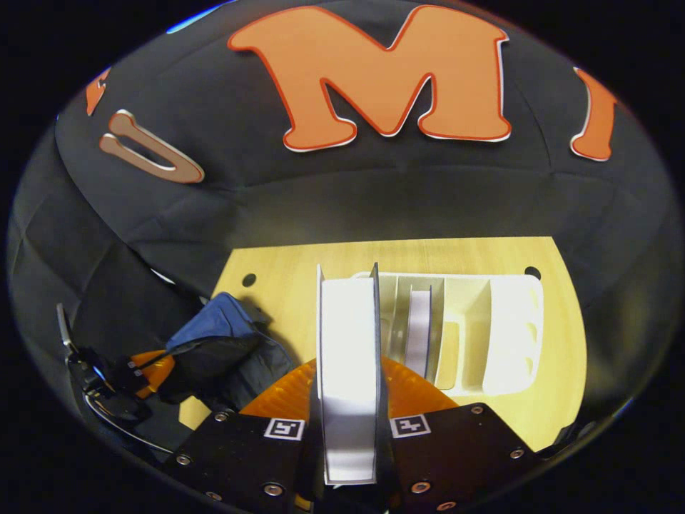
Of the point at <354, 123> and the schoolbag at <214, 339>, the one in front from the camera's view is the point at <354, 123>.
Seen from the camera, the bookshelf at <510, 321> lies at a depth of 11.3 in.
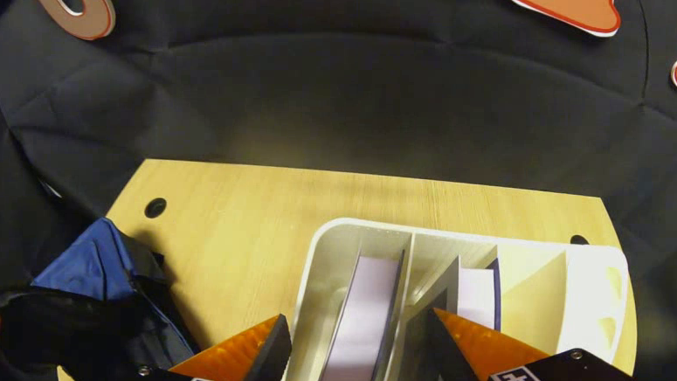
Of the point at <539, 112> and the point at <232, 131>, the one in front from the camera's view is the point at <539, 112>.
Seen from the camera, the point at <335, 199> lies at a depth of 18.6 in.
